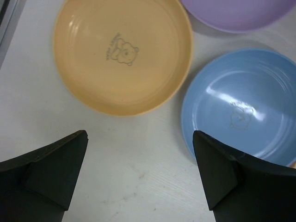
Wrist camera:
What is the projected distance from the fingertips to the purple plate located at (236, 14) along the approach direction? (Unit: centimeters)
=> about 19.8 cm
fingertips to the blue plate located at (242, 106), forward component along the gripper's pointing direction only? (Unit: centimeters)
=> about 10.7 cm
The gripper needs to line up with the blue plate located at (242, 106); what side-to-side move does that take? (Unit: centimeters)
=> right: 15.6 cm
Relative to my fingertips, how far to the side is the purple plate located at (236, 14)? (Unit: centimeters)
=> right: 13.5 cm
